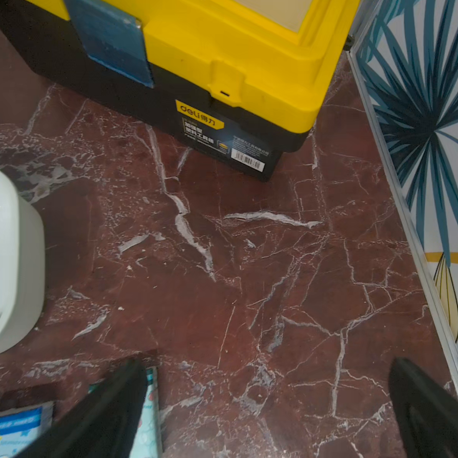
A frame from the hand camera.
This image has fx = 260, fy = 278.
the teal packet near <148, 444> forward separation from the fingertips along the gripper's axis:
5.7 cm.
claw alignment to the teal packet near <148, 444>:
Left 10.2 cm / down 17.0 cm.
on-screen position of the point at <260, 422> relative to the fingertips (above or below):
Below.
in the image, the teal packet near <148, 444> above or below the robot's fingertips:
Below.
